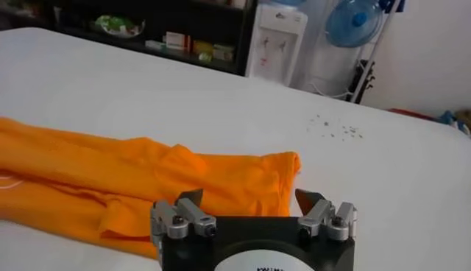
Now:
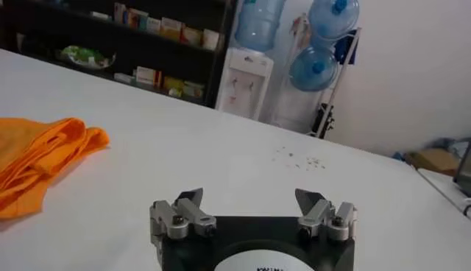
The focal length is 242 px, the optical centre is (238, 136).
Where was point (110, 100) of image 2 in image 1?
[145, 75]
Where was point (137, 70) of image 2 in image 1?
[166, 36]
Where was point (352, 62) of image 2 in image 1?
[401, 9]
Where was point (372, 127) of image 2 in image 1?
[418, 84]
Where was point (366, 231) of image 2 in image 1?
[403, 204]
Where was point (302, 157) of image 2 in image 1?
[338, 126]
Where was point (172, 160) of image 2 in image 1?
[208, 135]
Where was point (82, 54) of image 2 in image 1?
[113, 23]
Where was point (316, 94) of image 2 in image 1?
[355, 50]
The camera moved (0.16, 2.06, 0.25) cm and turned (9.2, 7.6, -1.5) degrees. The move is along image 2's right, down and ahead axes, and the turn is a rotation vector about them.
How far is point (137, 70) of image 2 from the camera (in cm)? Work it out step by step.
Same point in image 1: (166, 36)
Lens distortion: small
With the camera's turn undone = (166, 36) rotated by (-9.2, -7.6, 1.5) degrees = (136, 73)
Disparity in y = 73 − 70 = 3 px, too small to triangulate
Estimated depth ≈ 181.9 cm
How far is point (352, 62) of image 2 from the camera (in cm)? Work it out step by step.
Same point in image 1: (401, 9)
Lens distortion: small
With the camera's turn undone = (401, 9) rotated by (-9.2, -7.6, 1.5) degrees = (352, 65)
Disparity in y = 65 − 62 = 3 px, too small to triangulate
Estimated depth ≈ 148.6 cm
